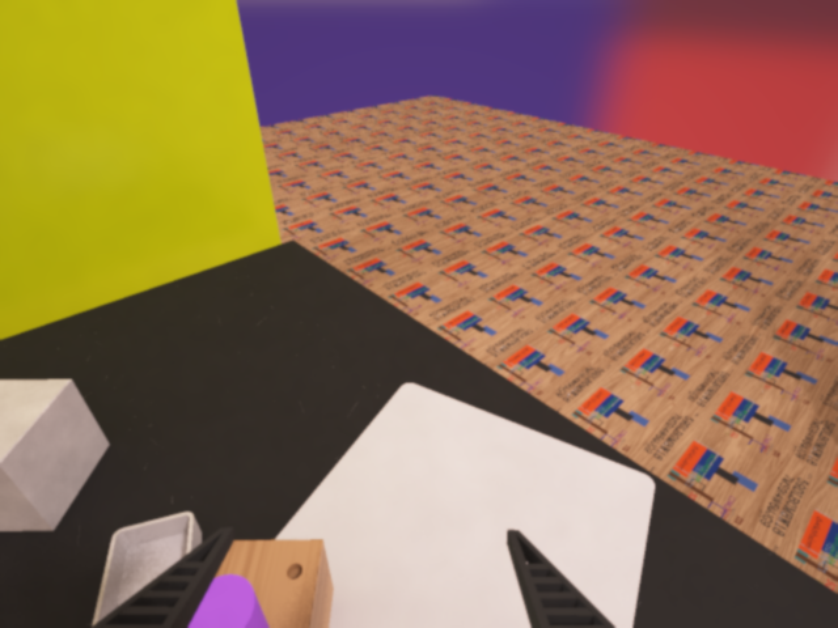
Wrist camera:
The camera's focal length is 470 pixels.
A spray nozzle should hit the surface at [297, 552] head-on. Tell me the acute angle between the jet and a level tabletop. 90 degrees.
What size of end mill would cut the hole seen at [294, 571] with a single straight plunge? 0.8 cm.
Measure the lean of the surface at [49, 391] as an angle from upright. 89 degrees.
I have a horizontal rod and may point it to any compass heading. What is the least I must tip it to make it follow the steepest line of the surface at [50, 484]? 90 degrees.
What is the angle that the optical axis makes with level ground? 36 degrees.
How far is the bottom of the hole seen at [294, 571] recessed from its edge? 0.5 cm.
